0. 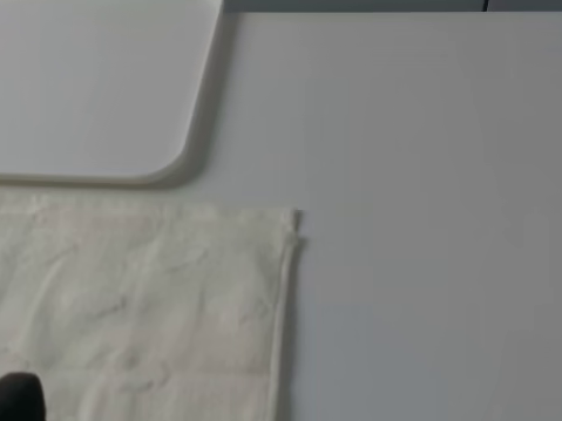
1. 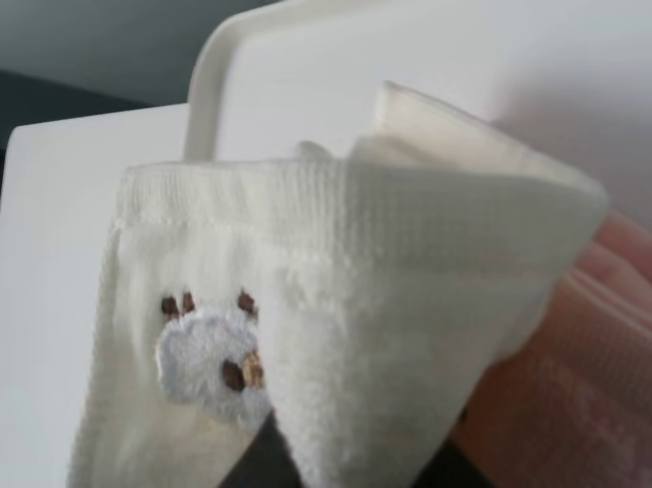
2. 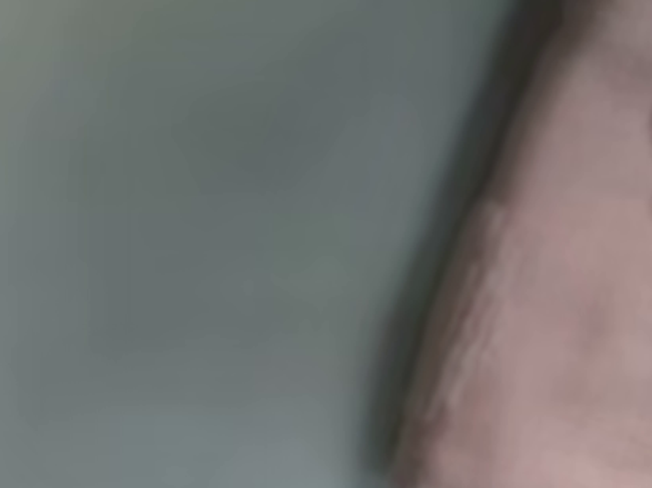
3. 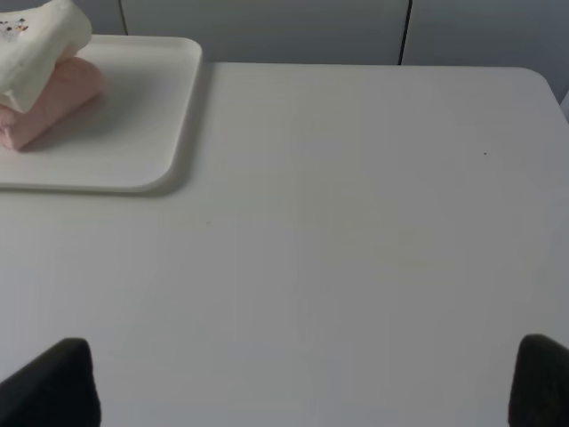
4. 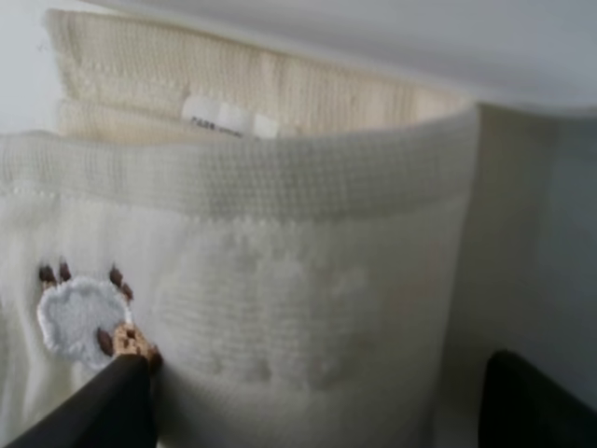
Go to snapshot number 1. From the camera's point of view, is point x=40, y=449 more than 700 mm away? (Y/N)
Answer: N.
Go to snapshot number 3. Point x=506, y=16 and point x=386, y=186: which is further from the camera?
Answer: Point x=506, y=16.
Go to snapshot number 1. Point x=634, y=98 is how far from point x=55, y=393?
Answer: 405 mm.
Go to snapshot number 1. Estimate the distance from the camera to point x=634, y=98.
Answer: 160 mm.
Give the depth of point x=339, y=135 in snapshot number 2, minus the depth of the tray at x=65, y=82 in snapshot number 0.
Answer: -419 mm.
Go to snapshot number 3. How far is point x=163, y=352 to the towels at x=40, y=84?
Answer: 243 mm.
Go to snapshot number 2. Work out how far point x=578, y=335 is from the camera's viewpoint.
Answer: 161 mm.
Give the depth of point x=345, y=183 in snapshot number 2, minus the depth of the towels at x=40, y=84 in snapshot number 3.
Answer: -284 mm.
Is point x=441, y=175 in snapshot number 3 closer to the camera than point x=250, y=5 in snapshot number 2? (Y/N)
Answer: N.
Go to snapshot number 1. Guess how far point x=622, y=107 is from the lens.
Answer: 162 mm.
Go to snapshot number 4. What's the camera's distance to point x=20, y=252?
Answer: 139 mm.
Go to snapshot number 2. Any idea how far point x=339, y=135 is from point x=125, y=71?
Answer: 36 mm.
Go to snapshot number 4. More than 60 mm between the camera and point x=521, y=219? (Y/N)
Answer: Y.
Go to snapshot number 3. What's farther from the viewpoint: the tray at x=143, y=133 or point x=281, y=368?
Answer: The tray at x=143, y=133.
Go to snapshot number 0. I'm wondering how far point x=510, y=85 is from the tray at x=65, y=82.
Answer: 351 mm.
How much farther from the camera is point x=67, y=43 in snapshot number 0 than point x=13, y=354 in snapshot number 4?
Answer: 465 mm.
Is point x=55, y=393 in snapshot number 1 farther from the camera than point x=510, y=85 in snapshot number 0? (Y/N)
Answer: N.
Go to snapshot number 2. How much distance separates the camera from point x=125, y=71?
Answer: 152 mm.
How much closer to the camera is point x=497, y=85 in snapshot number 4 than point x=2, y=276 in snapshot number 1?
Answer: 413 mm.
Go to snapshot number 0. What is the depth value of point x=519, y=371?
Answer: 403 mm.
